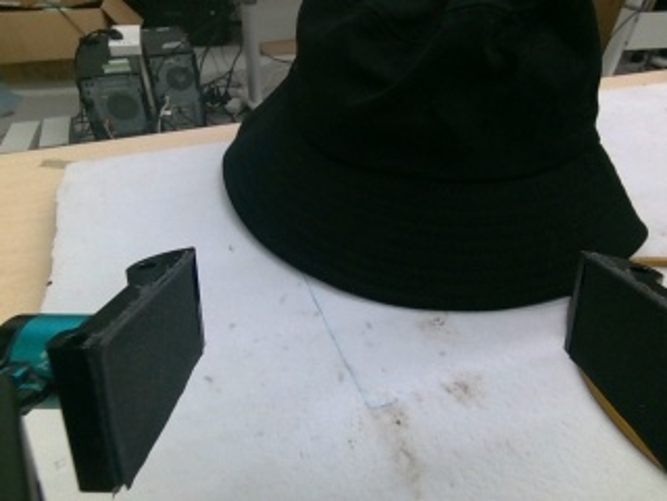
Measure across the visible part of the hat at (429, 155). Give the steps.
Real size ≈ 24.3 cm
Edge pixels: (226, 155), (607, 155)
Size in pixels = 607 - 226 = 381 px
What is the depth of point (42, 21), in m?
1.83
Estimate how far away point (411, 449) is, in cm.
17.6
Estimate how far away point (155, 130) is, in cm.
135.9
